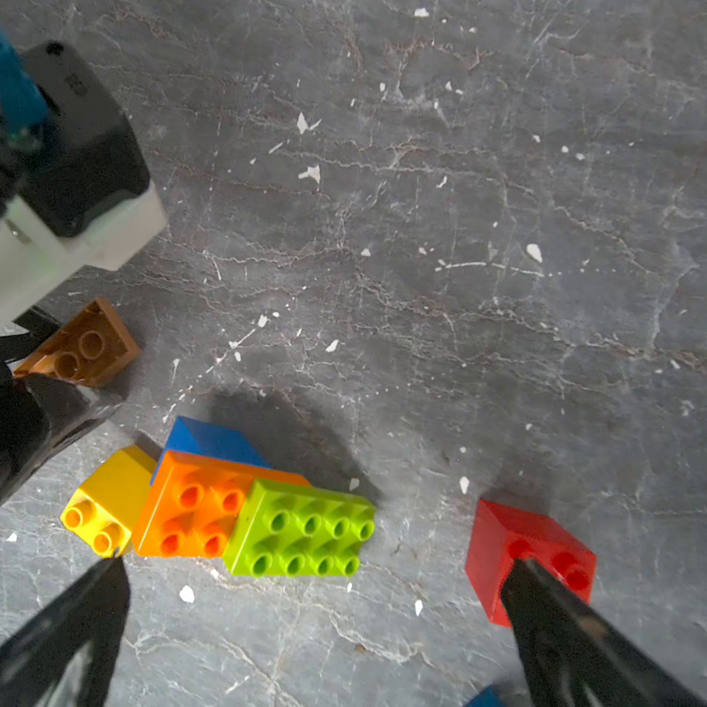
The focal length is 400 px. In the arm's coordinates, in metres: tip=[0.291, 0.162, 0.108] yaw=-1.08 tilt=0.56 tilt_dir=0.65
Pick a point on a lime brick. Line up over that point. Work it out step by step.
Lime brick: at (303, 530)
Going straight down, the gripper lands at: (345, 489)
Error right in the image ≈ -0.014 m
Error up in the image ≈ -0.009 m
Image right, in the arm's axes = (cos(yaw), sin(yaw)) = (cos(-1.08), sin(-1.08)) = (0.471, -0.882)
Image up, in the arm's axes = (-sin(yaw), cos(yaw)) = (0.882, 0.471)
Move = error right × image right + error up × image up = -0.014 × (0.471, -0.882) + (-0.009) × (0.882, 0.471) = (-0.015, 0.008) m
Target = tip + move = (0.291, 0.162) + (-0.015, 0.008) = (0.276, 0.170) m
Length of the move = √((-0.015)² + 0.008²) = 0.017 m
Lined up before moving (within 0.02 m)? 0.017 < 0.02, so yes
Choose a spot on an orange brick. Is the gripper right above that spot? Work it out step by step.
Orange brick: at (186, 522)
Going straight down, the gripper lands at: (345, 489)
Error right in the image ≈ -0.052 m
Error up in the image ≈ -0.003 m
Image right, in the arm's axes = (cos(yaw), sin(yaw)) = (cos(-1.08), sin(-1.08)) = (0.471, -0.882)
Image up, in the arm's axes = (-sin(yaw), cos(yaw)) = (0.882, 0.471)
Move = error right × image right + error up × image up = -0.052 × (0.471, -0.882) + (-0.003) × (0.882, 0.471) = (-0.027, 0.044) m
Target = tip + move = (0.291, 0.162) + (-0.027, 0.044) = (0.264, 0.206) m
Length of the move = √((-0.027)² + 0.044²) = 0.052 m
Lined up (within 0.02 m)? 0.052 ≥ 0.02, so no
